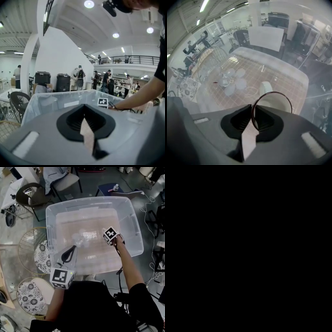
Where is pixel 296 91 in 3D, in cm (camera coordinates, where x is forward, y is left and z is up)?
(17.9, -23.0, -4.7)

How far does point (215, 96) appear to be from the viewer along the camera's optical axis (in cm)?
26.0

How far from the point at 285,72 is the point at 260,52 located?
23.9 cm

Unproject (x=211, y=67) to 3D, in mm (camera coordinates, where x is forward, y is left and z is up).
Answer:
(345, 318, 123)

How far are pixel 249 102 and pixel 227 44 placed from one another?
1.415ft

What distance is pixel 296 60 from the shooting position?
0.177 m

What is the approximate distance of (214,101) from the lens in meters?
0.251

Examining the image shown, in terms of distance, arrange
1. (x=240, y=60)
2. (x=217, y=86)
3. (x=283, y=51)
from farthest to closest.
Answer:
(x=240, y=60) → (x=217, y=86) → (x=283, y=51)

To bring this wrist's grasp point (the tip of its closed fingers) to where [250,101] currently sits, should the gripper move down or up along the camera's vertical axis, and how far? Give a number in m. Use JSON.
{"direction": "down", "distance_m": 0.036}

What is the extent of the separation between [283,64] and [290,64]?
0.151 ft

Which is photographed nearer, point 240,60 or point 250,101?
point 250,101

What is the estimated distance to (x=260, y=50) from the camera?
0.313 metres

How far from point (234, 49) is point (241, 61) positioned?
0.185m

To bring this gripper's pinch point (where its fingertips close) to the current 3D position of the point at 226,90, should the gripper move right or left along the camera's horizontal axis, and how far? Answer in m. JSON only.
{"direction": "left", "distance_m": 0.133}

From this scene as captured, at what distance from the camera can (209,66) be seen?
1.084 ft

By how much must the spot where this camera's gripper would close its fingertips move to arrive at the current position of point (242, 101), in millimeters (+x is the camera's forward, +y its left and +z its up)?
(112, 34, -36)

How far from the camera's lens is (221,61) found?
377 millimetres

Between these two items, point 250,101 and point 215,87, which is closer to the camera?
point 250,101

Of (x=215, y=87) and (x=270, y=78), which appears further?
(x=215, y=87)

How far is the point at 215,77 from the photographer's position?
31.7 cm

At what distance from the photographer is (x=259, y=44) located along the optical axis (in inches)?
7.66

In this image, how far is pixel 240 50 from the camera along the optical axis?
38.8cm

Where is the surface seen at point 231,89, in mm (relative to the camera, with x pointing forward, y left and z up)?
(256, 95, -37)

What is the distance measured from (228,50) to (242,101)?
0.411 metres

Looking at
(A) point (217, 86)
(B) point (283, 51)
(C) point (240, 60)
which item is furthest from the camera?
(C) point (240, 60)

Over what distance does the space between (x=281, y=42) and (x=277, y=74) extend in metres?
0.158

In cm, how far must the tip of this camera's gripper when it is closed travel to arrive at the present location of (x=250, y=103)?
11.0
